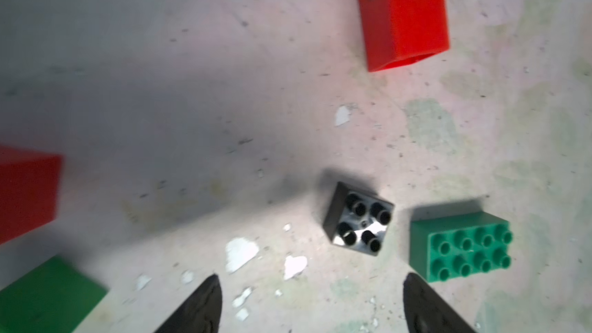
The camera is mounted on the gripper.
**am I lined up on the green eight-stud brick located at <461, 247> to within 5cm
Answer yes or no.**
No.

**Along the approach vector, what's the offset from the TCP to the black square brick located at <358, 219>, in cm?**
Moving straight along its axis, the tool tip reaches the level of the black square brick located at <358, 219> after 3.8cm.

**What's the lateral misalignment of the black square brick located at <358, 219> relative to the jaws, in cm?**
The lateral offset of the black square brick located at <358, 219> from the gripper fingertips is 2.6cm right.

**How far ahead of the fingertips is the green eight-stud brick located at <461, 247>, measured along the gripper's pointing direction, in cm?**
Along the gripper's pointing direction, the green eight-stud brick located at <461, 247> lies ahead of the fingertips by 4.1cm.

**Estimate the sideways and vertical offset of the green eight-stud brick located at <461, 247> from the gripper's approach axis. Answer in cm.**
The in-plane displacement from the gripper axis to the green eight-stud brick located at <461, 247> amounts to 9.4cm right and 3.1cm down.

